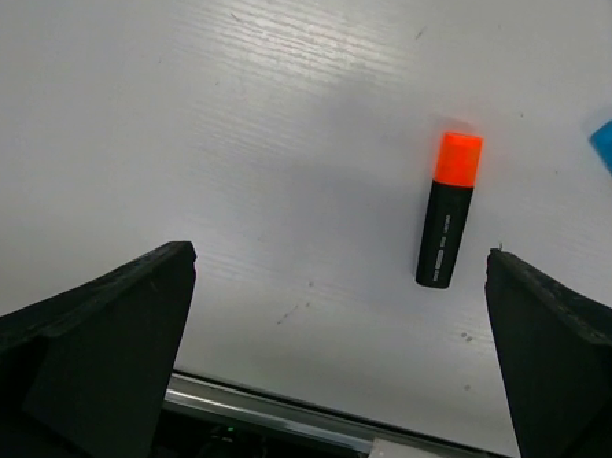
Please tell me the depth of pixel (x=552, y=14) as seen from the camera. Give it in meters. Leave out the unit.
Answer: 0.321
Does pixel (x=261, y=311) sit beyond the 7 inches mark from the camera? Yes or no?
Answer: yes
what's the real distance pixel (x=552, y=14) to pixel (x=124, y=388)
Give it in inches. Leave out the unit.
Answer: 13.0
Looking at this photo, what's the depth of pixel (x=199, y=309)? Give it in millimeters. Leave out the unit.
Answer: 395
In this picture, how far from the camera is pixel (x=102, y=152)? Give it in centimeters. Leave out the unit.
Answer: 37.0
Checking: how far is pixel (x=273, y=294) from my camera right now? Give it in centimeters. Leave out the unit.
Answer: 38.7
